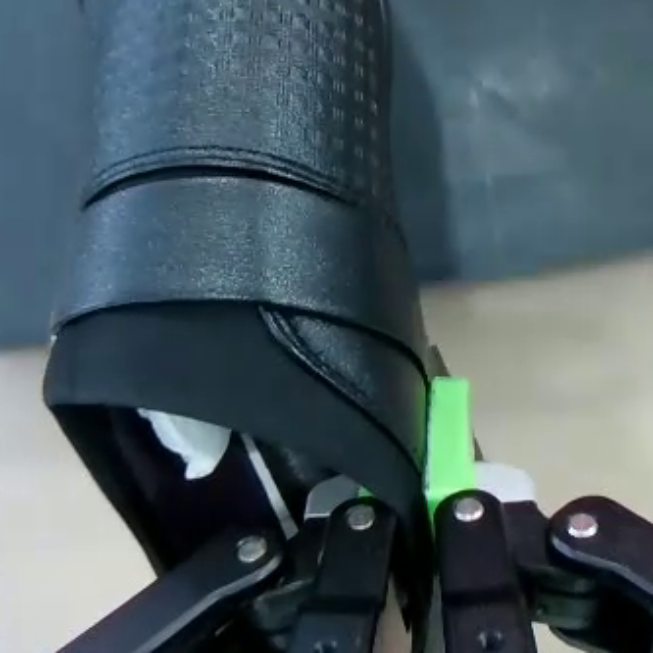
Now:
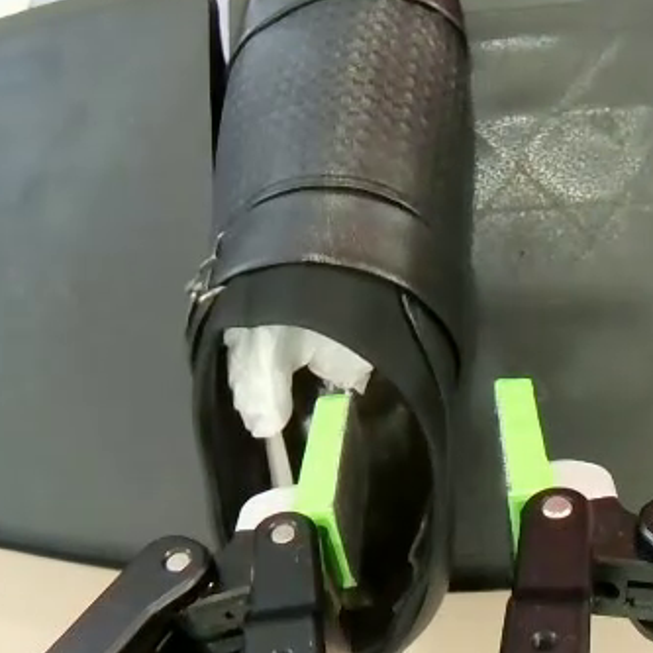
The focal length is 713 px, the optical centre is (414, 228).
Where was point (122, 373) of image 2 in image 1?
hidden
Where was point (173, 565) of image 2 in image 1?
on the gripper
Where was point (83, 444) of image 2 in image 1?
hidden
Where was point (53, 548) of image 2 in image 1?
hidden
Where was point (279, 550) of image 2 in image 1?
on the gripper
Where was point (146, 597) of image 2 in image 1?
on the gripper
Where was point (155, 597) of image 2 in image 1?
on the gripper
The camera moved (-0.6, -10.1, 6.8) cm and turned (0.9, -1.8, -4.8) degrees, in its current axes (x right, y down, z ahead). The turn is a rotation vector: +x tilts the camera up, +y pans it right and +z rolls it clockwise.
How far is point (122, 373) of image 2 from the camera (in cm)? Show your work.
Match in image 1: hidden, so can't triangulate
Depth by eye ≈ 27.6 cm
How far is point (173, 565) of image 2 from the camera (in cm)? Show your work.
Match in image 1: it moves with the camera, so can't triangulate
Depth by eye ≈ 9.1 cm
